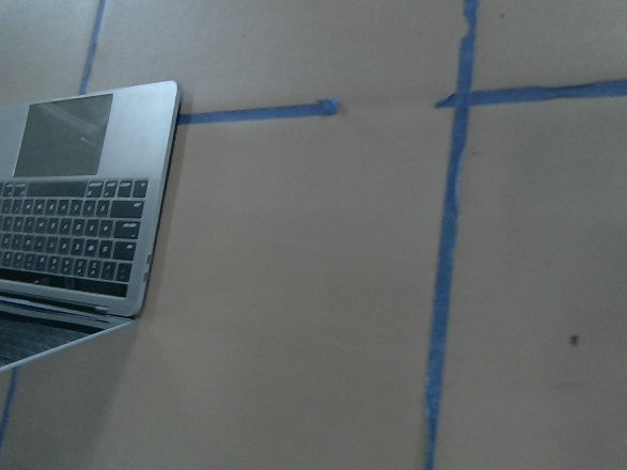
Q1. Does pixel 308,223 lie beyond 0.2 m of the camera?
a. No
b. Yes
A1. b

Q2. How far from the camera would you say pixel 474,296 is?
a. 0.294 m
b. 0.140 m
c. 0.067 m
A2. a

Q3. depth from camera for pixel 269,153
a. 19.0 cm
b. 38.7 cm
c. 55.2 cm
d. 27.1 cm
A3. b

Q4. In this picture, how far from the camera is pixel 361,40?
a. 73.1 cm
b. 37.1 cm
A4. b

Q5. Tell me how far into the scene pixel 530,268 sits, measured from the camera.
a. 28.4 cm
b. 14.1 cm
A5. a

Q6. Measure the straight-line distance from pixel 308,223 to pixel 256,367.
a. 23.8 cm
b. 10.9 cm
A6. b

